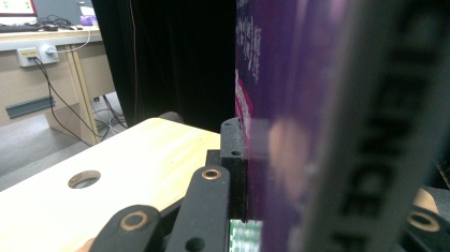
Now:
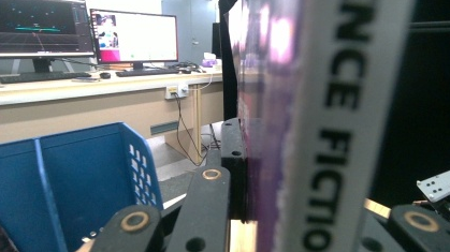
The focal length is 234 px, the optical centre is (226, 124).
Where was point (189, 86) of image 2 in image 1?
[58, 47]
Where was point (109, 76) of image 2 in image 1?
out of view
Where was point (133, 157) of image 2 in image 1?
out of view
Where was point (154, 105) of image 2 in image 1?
[3, 77]
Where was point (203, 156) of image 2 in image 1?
[102, 135]
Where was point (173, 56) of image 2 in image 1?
[27, 8]
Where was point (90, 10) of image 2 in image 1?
out of view
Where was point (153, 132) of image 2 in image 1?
[12, 115]
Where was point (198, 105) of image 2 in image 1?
[79, 73]
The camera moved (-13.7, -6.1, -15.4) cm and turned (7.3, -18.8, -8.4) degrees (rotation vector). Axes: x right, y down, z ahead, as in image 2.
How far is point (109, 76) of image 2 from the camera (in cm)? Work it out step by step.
Same point in image 1: out of view, so can't triangulate
Depth ≈ 149.5 cm
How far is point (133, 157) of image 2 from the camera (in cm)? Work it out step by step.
Same point in image 1: out of view, so can't triangulate
Depth ≈ 26.8 cm
